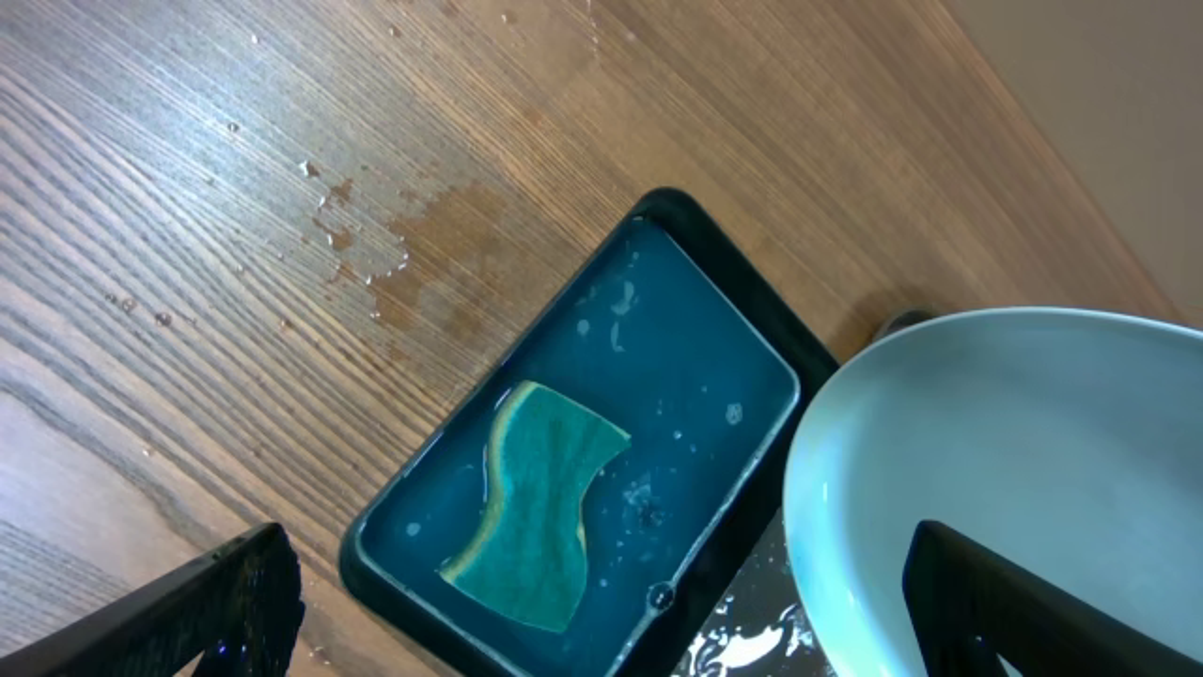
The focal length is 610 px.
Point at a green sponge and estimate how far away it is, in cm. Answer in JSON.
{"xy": [519, 570], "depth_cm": 33.9}
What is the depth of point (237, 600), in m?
0.081
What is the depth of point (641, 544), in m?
0.367
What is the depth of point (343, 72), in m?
0.321
